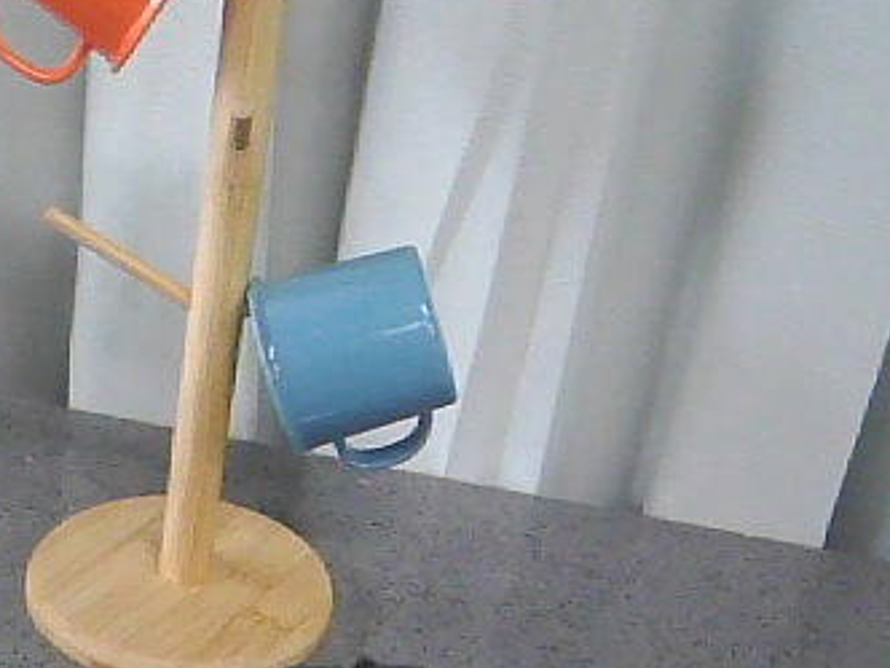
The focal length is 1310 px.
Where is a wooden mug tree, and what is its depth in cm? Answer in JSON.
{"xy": [178, 588], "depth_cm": 55.7}
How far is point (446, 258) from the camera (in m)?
0.64
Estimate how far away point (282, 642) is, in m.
0.54
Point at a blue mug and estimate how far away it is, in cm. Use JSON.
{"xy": [349, 339], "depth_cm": 49.0}
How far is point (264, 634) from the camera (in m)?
0.54
